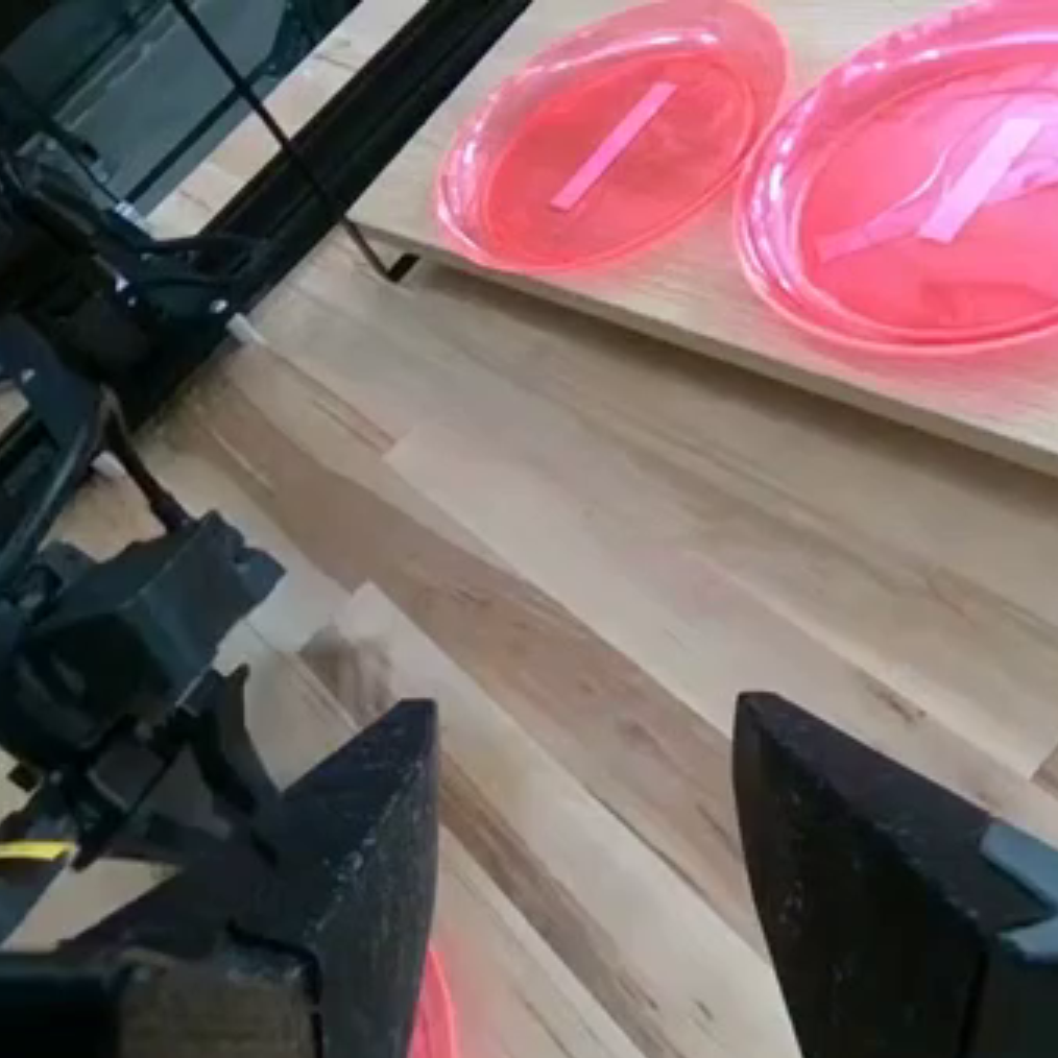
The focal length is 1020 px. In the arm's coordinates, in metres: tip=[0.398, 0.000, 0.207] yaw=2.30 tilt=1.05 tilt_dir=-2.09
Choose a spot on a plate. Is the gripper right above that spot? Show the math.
Plate: at (611, 136)
Where the gripper would land: (935, 1049)
Error right in the image ≈ -0.041 m
Error up in the image ≈ 0.355 m
Image right, in the arm's axes = (cos(yaw), sin(yaw)) = (cos(2.30), sin(2.30)) = (-0.666, 0.746)
Image up, in the arm's axes = (-sin(yaw), cos(yaw)) = (-0.746, -0.666)
Move = error right × image right + error up × image up = -0.041 × (-0.666, 0.746) + 0.355 × (-0.746, -0.666) = (-0.238, -0.267) m
Goal = tip + move = (0.398, 0.000) + (-0.238, -0.267) = (0.160, -0.267) m
Length of the move = √((-0.238)² + (-0.267)²) = 0.358 m
Lined up (within 0.02 m)? 0.358 ≥ 0.02, so no
